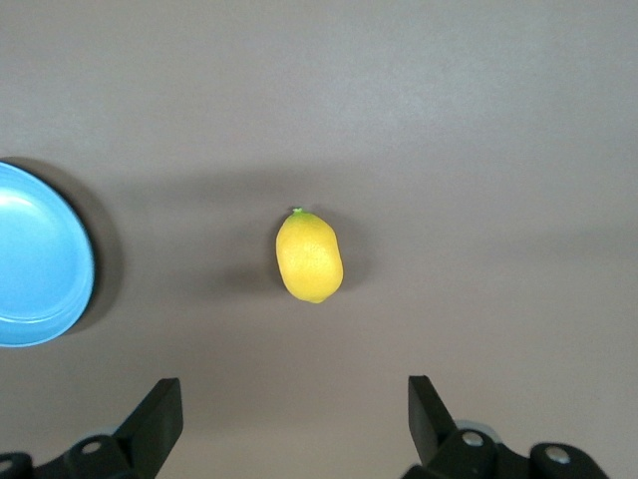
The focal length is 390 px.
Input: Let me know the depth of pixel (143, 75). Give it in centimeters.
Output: 35.8 cm
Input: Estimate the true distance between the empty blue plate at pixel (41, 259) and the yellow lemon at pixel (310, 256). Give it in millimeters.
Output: 288 mm
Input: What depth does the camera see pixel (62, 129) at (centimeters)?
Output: 37.2 cm
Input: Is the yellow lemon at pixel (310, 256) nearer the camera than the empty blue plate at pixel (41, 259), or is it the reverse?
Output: The yellow lemon
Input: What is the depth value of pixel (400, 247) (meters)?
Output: 0.397 m
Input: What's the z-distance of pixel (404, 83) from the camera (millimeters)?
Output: 356 mm
